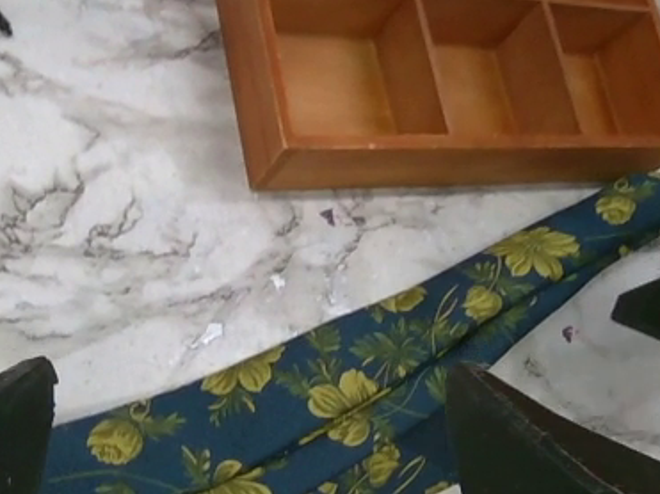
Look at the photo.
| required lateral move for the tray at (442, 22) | right |
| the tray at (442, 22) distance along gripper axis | 277 millimeters |
